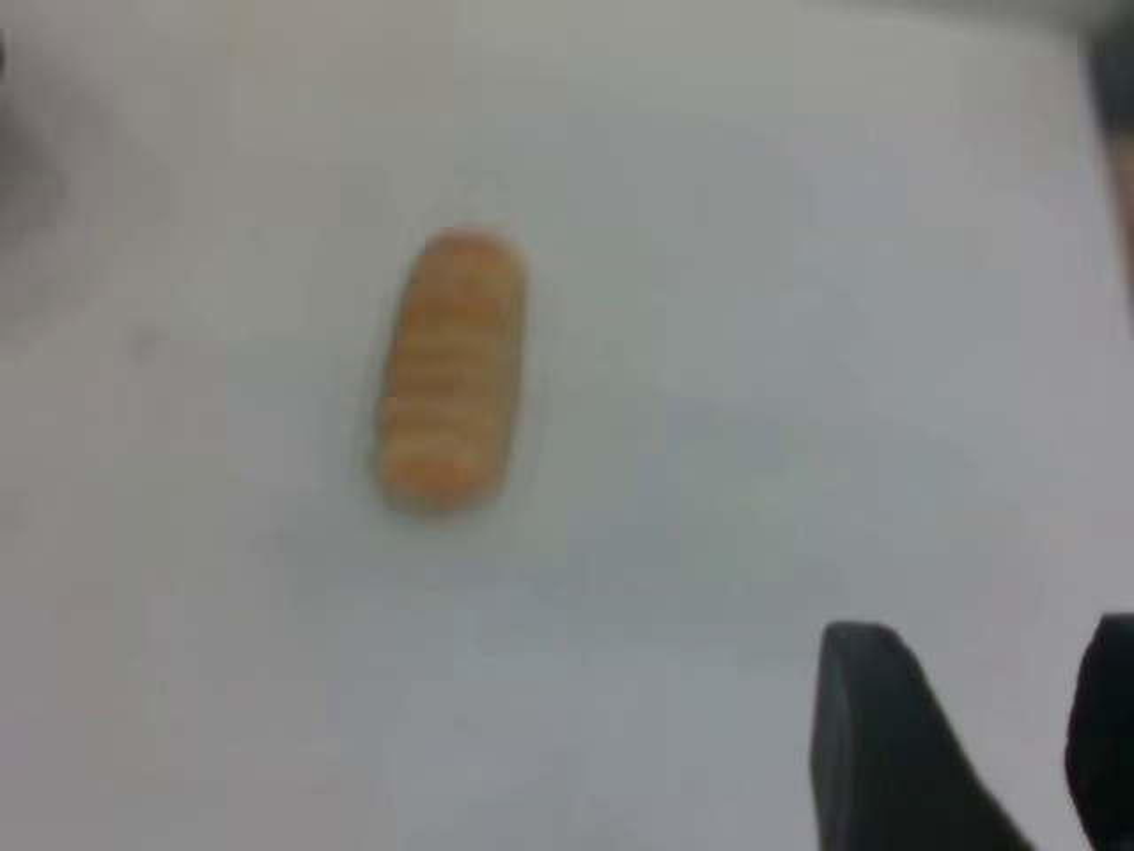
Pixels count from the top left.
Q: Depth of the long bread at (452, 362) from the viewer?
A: The long bread at (452, 362) appears at a camera distance of 483 millimetres.
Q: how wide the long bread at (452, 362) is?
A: The span of the long bread at (452, 362) from edge to edge is 62 millimetres.
